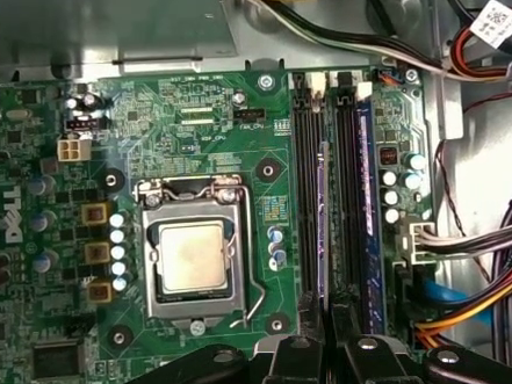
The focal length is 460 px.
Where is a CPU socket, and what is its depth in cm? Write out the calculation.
Location: (194, 252)
Edge pixels: (190, 177), (197, 318)
Apparent size = sqrt((197 - 190)^2 + (318 - 177)^2) = 141 px
Real size: about 6.7 cm
Distance = focal length * real size / apparent size = 460 * 6.7 / 141 = 21.9 cm
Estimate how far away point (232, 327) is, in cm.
22.1
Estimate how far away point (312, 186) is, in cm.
22.1
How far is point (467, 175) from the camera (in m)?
0.247
